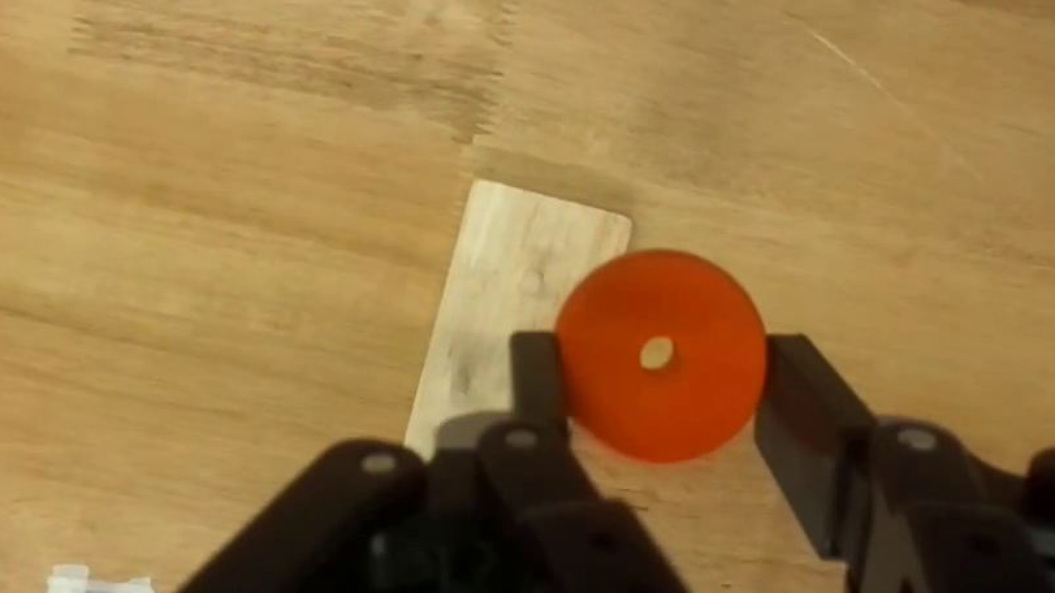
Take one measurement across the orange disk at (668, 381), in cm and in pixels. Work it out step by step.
Actual size ≈ 3.6 cm
Opposite edges: (646, 251), (682, 459)
Size in pixels = √((682 - 646)² + (459 - 251)²) = 211 px
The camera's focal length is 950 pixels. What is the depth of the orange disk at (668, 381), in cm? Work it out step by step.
Distance from the camera = focal length × actual size / size in pixels = 950 × 3.6 / 211 = 16.2 cm
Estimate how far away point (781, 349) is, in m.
0.158
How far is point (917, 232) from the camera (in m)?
0.321
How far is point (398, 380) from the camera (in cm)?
33.0
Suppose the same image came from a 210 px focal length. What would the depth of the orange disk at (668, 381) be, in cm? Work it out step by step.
Distance from the camera = focal length × actual size / size in pixels = 210 × 3.6 / 211 = 3.6 cm
